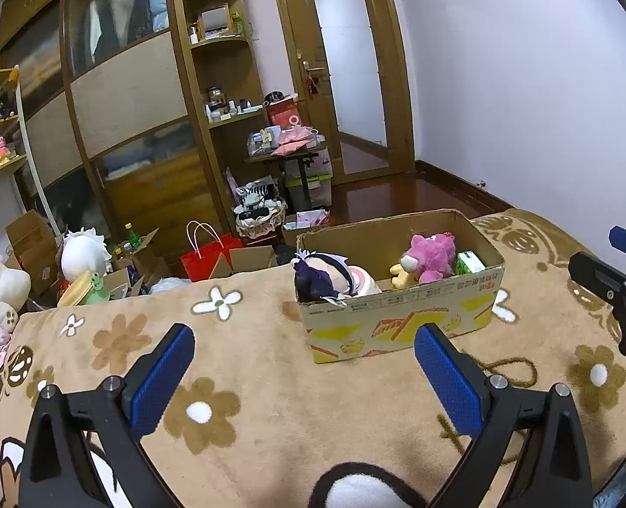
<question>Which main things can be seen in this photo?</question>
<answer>In view are robot grippers, a patterned blanket, cardboard boxes, plush toys, a red bag, shelves, a large wardrobe and a door.</answer>
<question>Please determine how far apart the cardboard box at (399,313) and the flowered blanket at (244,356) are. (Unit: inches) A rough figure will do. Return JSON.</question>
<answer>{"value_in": 8}</answer>
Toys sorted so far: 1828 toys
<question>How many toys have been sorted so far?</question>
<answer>So far, 1828 toys have been sorted.</answer>
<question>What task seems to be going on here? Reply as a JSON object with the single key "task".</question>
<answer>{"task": "handling plush toys with a cardboard box on a bed"}</answer>
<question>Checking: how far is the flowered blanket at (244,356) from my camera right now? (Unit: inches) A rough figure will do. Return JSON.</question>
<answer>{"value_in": 13}</answer>
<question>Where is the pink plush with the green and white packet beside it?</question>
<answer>The pink plush is in the open cardboard box, which sits on the patterned blanket.</answer>
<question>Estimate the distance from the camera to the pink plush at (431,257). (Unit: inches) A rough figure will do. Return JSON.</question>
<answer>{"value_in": 12}</answer>
